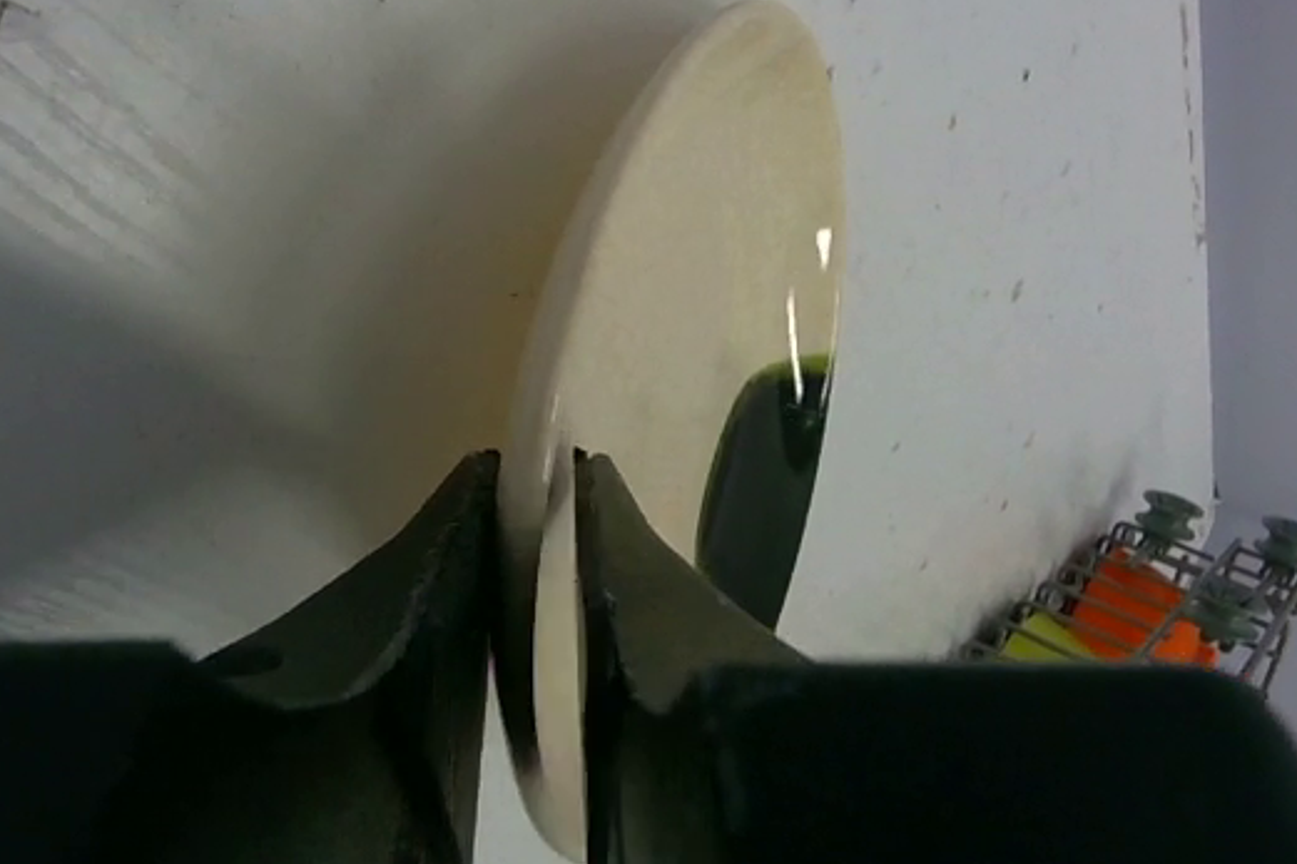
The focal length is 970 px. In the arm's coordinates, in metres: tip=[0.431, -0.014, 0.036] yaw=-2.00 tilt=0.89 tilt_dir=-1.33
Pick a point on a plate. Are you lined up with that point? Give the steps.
Plate: at (693, 404)
Where the gripper would land if lowered straight down: (421, 464)
Gap right in the picture ≈ 0.064 m
Gap up in the picture ≈ -0.004 m
Picture right, in the arm's axes = (cos(yaw), sin(yaw)) = (cos(-2.00), sin(-2.00)) = (-0.416, -0.909)
Picture up, in the arm's axes = (-sin(yaw), cos(yaw)) = (0.909, -0.416)
Move = gap right × picture right + gap up × picture up = 0.064 × (-0.416, -0.909) + (-0.004) × (0.909, -0.416) = (-0.030, -0.057) m
Goal = tip + move = (0.431, -0.014) + (-0.030, -0.057) = (0.401, -0.071) m
Length of the move = √((-0.030)² + (-0.057)²) = 0.064 m
Lined up (within 0.02 m)? 0.064 ≥ 0.02, so no
